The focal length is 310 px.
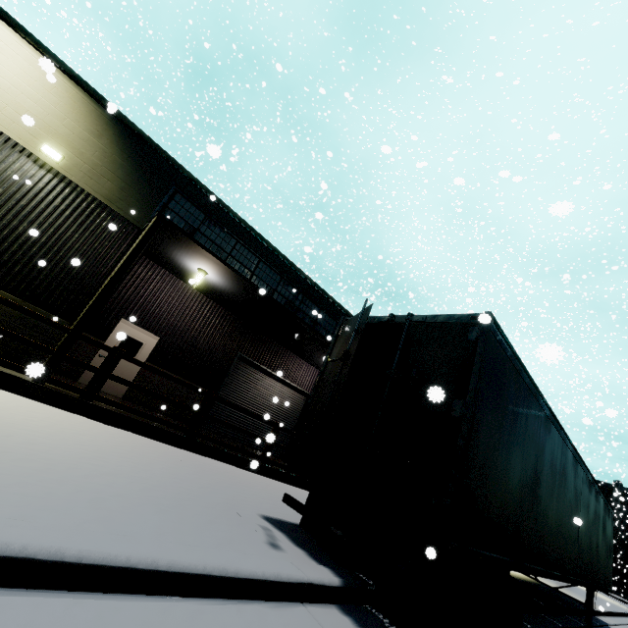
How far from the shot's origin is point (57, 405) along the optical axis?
7.05m

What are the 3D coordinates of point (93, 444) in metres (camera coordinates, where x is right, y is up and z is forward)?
(-3.31, -1.97, 4.72)

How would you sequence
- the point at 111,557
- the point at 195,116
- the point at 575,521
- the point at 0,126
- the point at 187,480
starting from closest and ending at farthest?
1. the point at 111,557
2. the point at 187,480
3. the point at 575,521
4. the point at 0,126
5. the point at 195,116

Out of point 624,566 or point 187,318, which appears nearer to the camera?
point 187,318

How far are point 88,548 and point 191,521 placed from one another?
1516 millimetres

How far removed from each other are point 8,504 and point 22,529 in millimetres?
434

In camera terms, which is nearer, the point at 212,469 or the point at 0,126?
the point at 212,469

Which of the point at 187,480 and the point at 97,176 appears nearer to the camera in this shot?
the point at 187,480

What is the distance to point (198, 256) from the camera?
9977 millimetres

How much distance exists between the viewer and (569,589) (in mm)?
16250

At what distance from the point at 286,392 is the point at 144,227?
33.3 ft

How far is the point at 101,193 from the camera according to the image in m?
9.45

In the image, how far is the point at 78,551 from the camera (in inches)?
81.0

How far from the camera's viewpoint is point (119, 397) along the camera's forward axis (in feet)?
37.0

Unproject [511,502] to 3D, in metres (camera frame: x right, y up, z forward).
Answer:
(2.87, -2.74, 4.56)

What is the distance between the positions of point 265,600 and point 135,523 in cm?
139

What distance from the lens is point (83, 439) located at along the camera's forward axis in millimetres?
4801

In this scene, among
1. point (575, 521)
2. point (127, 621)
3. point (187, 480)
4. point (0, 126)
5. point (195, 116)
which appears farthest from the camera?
point (195, 116)

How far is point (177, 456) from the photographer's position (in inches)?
255

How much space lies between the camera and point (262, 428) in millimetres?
15258

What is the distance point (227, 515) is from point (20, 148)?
1053 centimetres

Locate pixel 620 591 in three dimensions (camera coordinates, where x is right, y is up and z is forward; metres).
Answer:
(47.33, -42.79, 48.47)

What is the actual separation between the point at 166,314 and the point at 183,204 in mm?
4256
